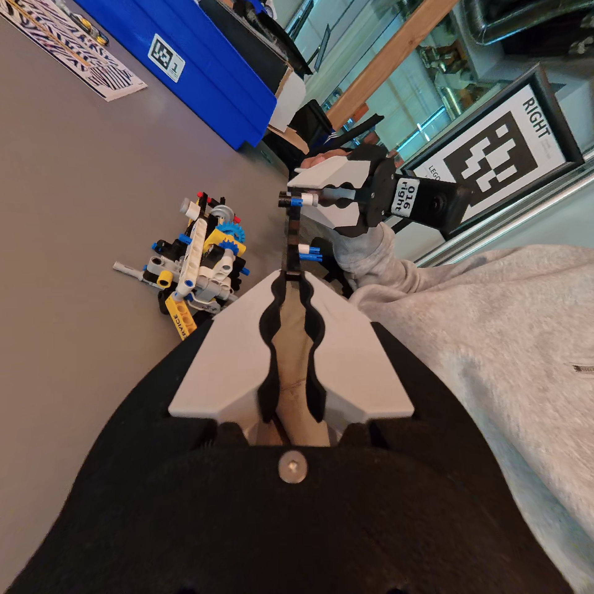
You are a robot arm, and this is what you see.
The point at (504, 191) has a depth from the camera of 25.1in.
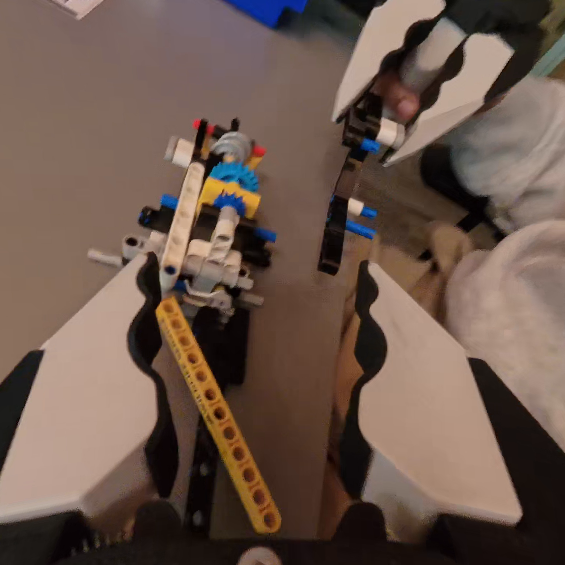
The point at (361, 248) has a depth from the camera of 12.4in.
